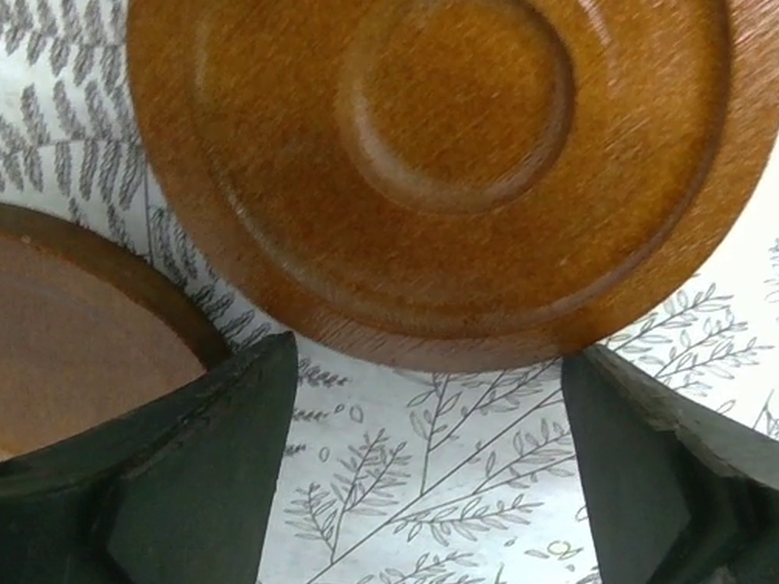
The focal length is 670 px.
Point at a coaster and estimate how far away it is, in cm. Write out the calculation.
Position in the image: (461, 85)
Opposite edges: (142, 133), (775, 133)
Size in the image = 775 - 142 = 633 px
True size ~ 10.9 cm
Distance = focal length * true size / size in the image = 670 * 10.9 / 633 = 11.5 cm
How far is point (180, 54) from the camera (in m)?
0.108
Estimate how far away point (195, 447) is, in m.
0.091
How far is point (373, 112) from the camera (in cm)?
11.6
